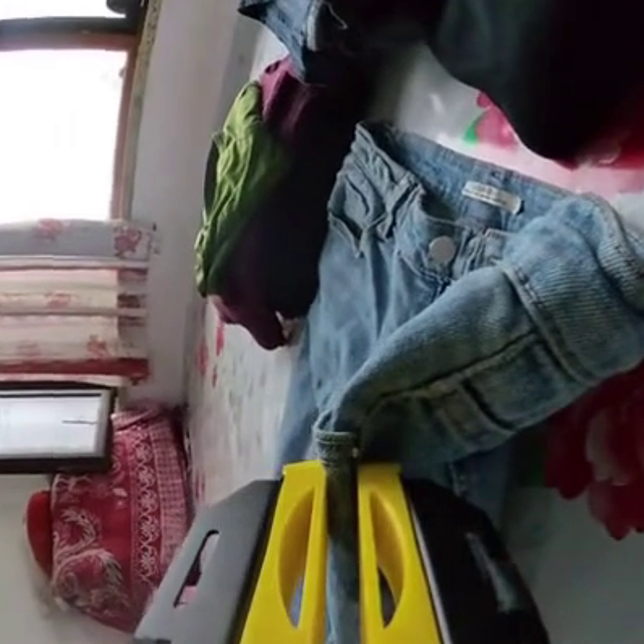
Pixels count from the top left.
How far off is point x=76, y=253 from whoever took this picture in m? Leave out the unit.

1.61

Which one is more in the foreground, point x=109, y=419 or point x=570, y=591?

point x=570, y=591

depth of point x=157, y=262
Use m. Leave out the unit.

1.76

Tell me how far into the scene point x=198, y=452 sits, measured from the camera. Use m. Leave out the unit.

1.65

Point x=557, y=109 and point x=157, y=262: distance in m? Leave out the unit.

1.73

